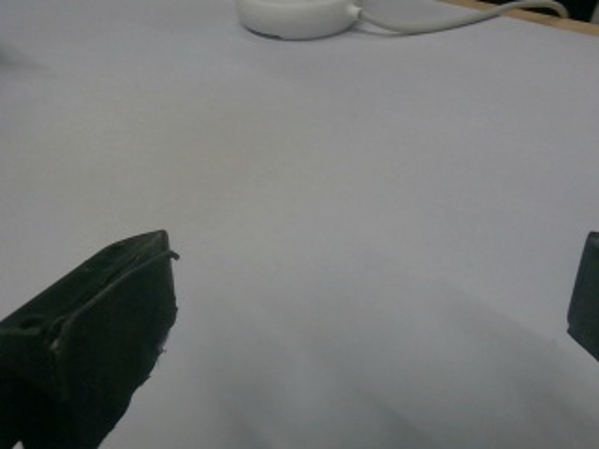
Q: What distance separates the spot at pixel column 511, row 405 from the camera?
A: 12.8 cm
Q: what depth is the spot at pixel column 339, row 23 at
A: 35.1 cm
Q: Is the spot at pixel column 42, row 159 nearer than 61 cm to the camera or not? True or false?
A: true
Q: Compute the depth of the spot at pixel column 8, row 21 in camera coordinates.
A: 42.5 cm
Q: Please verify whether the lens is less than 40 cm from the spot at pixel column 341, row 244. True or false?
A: true
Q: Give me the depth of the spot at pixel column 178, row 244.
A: 19.1 cm
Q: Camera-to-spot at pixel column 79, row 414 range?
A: 6.2 cm
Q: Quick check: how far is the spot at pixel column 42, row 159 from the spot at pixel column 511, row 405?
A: 26.7 cm
